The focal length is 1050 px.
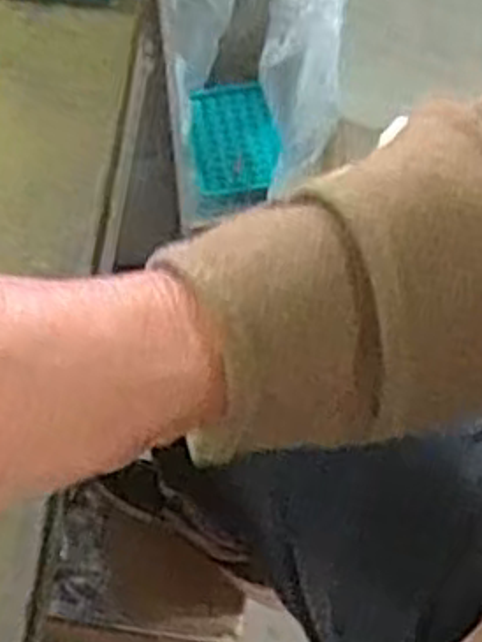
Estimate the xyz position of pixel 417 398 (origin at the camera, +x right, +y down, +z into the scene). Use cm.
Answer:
(5.0, 2.2, 29.8)

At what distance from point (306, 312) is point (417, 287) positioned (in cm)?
3.1

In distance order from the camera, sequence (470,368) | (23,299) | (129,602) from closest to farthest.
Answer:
(23,299) → (470,368) → (129,602)

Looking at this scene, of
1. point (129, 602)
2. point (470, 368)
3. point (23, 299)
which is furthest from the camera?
point (129, 602)

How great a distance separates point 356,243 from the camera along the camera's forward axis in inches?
10.40

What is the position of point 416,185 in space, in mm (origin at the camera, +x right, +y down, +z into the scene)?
(44, -34, 272)

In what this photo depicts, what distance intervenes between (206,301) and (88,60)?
27.9 cm

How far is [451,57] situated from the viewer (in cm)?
144.3

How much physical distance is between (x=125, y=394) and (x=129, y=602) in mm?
695

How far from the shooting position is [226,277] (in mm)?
254

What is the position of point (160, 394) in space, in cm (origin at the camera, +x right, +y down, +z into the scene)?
(-1.9, 1.8, 24.7)

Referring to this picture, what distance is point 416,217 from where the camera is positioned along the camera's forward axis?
0.875 ft

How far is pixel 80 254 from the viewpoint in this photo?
45.2cm

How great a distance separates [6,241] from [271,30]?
68.1 centimetres

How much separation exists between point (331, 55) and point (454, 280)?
30.31 inches

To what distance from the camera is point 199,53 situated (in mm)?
1073

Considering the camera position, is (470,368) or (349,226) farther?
(470,368)

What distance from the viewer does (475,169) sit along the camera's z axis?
0.920 ft

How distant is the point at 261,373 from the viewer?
0.843 ft

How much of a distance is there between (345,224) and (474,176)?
3.9cm

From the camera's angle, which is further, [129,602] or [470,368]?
[129,602]

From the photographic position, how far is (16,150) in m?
0.473
